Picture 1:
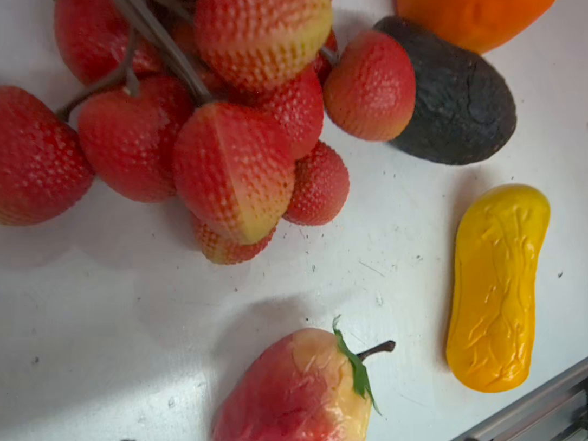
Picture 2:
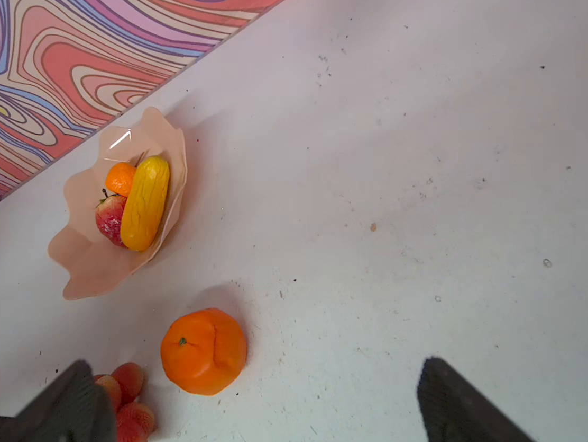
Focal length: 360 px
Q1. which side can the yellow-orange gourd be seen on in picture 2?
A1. Left

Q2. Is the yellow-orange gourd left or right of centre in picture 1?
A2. Right

